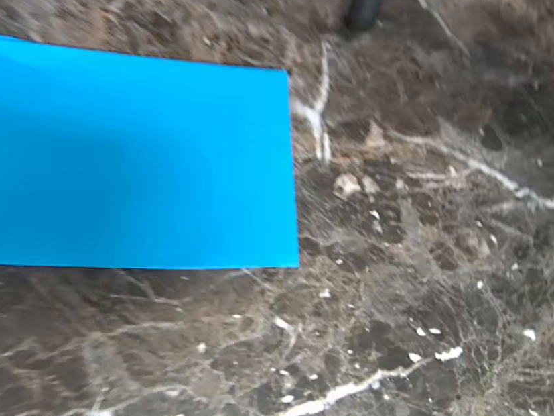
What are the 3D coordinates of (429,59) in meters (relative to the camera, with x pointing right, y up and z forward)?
(0.096, 0.091, 0.309)

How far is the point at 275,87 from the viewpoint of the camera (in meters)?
0.26

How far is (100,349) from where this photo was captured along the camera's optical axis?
200 millimetres

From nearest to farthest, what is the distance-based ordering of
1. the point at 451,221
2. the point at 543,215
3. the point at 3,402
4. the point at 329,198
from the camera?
1. the point at 3,402
2. the point at 329,198
3. the point at 451,221
4. the point at 543,215

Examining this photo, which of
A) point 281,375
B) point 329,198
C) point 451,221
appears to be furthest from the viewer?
point 451,221

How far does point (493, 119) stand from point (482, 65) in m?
0.04

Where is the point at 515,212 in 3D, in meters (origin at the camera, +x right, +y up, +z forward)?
(0.147, -0.002, 0.309)

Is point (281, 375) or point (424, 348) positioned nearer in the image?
point (281, 375)

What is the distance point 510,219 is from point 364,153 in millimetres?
105

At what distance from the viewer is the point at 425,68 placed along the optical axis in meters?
0.31

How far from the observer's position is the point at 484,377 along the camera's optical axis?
0.28m

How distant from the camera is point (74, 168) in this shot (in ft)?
0.68

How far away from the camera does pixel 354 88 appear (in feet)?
0.93

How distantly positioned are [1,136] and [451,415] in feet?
0.88

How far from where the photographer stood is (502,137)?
31.8 centimetres

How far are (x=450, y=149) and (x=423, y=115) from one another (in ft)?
0.09

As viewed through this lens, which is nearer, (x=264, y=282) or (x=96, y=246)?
(x=96, y=246)

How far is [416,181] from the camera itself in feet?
0.94

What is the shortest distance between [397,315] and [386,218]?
51 millimetres

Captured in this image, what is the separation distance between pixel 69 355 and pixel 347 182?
0.558 feet

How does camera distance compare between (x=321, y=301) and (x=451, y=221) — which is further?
(x=451, y=221)

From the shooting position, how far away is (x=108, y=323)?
0.667 feet

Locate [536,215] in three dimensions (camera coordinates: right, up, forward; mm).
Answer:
(162, -4, 315)
